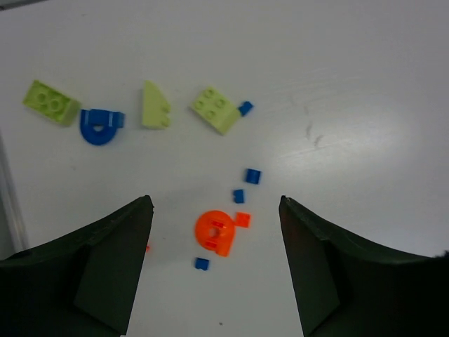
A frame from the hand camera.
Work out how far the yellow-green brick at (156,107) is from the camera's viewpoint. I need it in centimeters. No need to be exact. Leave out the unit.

29

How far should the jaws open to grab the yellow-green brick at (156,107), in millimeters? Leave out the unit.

30

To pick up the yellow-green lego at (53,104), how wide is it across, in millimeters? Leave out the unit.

31

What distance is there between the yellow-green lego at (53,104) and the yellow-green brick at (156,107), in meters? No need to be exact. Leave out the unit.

0.12

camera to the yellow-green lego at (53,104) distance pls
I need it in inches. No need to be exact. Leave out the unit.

12

